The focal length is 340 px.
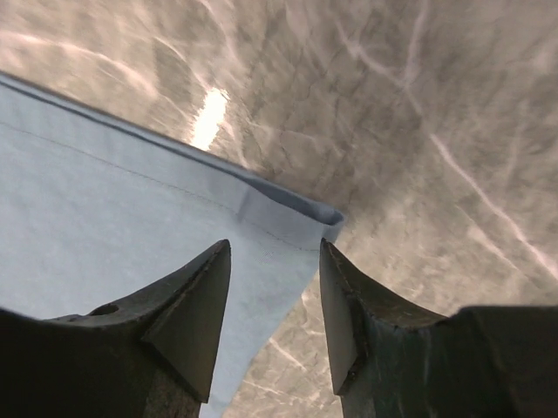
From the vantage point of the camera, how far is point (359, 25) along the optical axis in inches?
4.59

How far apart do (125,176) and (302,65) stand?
3.67 inches

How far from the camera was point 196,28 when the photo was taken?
0.12 meters

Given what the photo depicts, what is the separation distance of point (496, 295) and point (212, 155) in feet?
0.51

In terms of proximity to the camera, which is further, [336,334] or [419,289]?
[419,289]

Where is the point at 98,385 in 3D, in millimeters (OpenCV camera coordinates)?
(-29, 28, 53)

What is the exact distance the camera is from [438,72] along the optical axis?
0.399 feet

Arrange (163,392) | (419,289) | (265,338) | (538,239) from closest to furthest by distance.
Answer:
(163,392)
(538,239)
(419,289)
(265,338)

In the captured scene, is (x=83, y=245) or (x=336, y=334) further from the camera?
(x=83, y=245)

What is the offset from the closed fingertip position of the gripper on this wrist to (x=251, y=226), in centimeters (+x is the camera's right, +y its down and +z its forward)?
(-1.1, -0.9, 1.4)

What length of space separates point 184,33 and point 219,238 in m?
0.09

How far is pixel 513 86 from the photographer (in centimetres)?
12.1

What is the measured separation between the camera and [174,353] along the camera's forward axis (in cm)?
7.7

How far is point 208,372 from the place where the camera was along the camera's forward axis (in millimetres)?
109

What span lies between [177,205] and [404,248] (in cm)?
10.9

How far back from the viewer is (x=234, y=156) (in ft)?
0.48

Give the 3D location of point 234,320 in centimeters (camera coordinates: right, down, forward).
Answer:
(-3.0, 6.5, 19.8)

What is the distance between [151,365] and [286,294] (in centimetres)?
12.3

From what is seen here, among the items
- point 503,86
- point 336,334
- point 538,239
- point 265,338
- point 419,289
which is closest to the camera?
point 336,334

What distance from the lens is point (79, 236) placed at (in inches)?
6.99

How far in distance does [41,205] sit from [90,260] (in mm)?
38

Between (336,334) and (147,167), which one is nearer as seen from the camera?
(336,334)

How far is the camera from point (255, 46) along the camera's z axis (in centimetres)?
12.3

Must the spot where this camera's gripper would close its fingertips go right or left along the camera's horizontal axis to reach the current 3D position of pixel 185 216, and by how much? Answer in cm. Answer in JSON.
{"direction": "left", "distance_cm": 4.3}

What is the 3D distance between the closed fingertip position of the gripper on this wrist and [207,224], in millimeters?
38

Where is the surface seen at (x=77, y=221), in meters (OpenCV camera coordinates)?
(-0.107, 0.007, 0.173)

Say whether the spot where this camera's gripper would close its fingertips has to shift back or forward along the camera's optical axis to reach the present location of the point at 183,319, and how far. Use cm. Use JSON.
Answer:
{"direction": "back", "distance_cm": 6.6}
